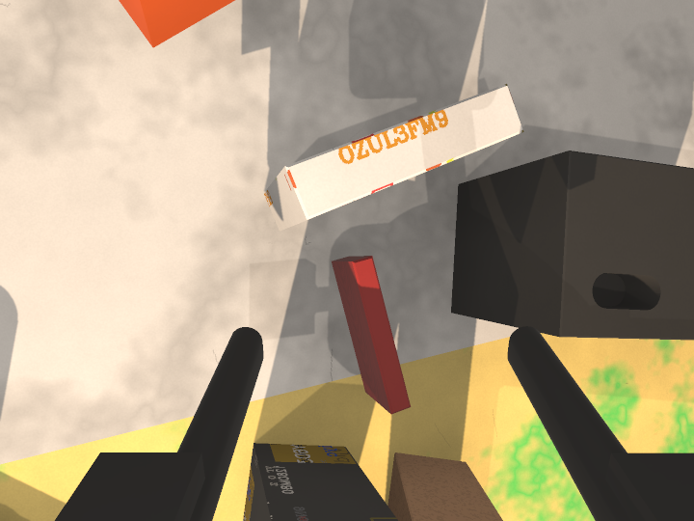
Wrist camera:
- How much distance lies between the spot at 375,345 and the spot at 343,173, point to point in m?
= 0.071
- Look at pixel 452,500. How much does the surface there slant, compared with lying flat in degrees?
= 90
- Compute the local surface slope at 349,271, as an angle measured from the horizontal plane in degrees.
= 90
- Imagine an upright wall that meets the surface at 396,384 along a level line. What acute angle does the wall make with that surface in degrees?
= 90
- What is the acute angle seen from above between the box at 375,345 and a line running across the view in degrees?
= 75
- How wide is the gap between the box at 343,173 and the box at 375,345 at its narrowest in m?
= 0.021
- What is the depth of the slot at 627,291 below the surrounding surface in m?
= 0.015
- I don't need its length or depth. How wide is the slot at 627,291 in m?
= 0.012
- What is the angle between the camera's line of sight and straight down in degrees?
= 15
